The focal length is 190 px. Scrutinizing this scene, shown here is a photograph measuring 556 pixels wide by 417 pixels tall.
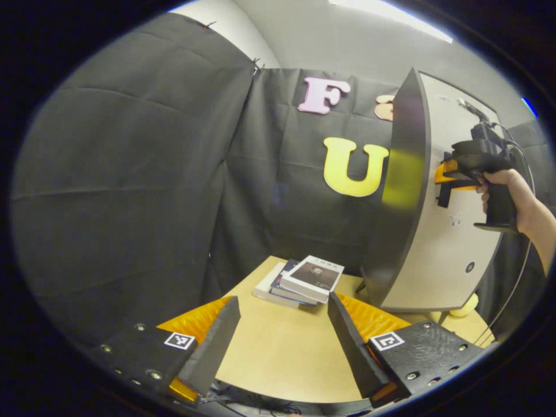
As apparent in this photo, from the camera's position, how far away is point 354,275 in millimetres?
929

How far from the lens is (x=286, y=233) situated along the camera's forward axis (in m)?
1.000

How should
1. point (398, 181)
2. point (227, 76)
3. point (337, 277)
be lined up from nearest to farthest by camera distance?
1. point (398, 181)
2. point (337, 277)
3. point (227, 76)

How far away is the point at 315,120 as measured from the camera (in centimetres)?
94.6

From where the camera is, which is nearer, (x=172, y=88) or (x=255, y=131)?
(x=172, y=88)

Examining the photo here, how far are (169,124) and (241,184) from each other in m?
0.527

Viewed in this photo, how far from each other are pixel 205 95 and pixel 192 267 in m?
0.996

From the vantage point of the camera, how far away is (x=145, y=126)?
514mm

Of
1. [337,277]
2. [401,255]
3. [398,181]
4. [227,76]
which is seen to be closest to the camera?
[401,255]

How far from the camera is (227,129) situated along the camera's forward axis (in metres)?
0.933

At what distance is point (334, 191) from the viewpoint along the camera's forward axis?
92.4cm

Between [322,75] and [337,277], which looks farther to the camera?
[322,75]

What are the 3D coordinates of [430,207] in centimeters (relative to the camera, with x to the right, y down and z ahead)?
(36.9, -0.4, 33.7)

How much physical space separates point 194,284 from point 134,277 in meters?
0.363

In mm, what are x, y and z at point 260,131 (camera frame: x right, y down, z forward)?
(-102, -498, 965)

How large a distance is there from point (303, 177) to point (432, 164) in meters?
0.686

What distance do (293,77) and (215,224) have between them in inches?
46.49

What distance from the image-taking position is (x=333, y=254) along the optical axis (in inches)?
37.45

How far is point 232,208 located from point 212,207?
0.354 feet

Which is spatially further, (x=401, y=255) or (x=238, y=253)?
(x=238, y=253)

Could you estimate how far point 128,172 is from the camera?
50.7 centimetres

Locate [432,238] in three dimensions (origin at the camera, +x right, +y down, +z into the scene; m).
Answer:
(0.386, 0.083, 0.340)

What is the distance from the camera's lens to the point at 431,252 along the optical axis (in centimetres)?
34.2
